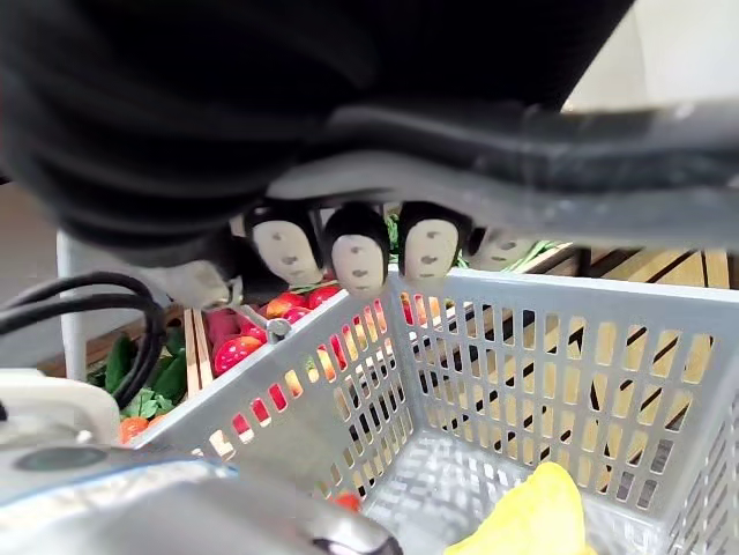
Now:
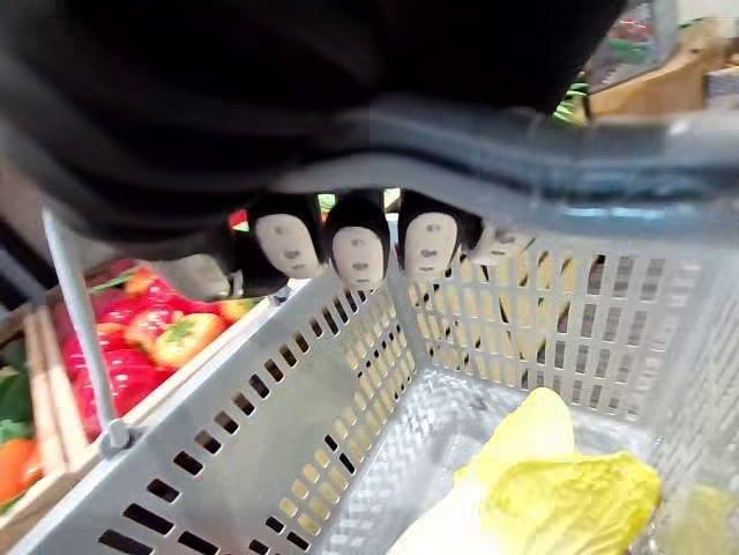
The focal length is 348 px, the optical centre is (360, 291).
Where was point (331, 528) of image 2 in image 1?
out of view
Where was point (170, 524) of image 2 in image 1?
hidden
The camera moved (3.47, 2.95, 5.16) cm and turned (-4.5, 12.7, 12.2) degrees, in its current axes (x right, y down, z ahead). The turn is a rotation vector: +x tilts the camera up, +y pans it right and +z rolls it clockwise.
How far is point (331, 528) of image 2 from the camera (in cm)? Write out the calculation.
Same point in image 1: out of view, so can't triangulate
Estimated depth ≈ 27.8 cm
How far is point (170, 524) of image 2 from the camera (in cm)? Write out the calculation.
Same point in image 1: hidden, so can't triangulate
Estimated depth ≈ 17.7 cm
